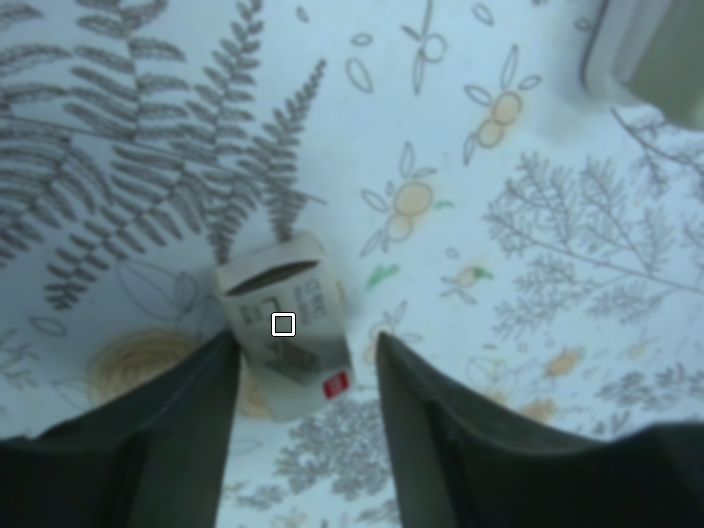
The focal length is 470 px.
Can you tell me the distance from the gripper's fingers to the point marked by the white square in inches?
0.7 in
